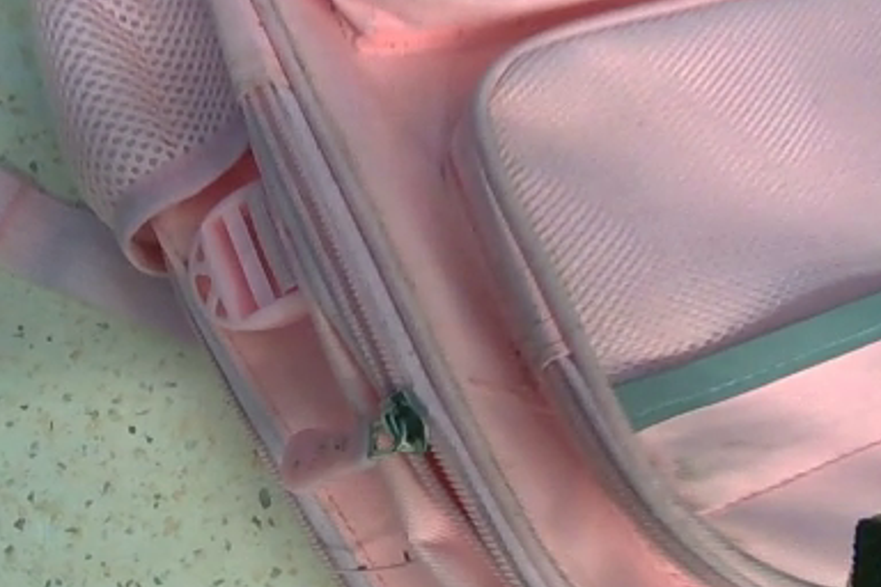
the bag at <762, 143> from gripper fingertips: 15.7cm
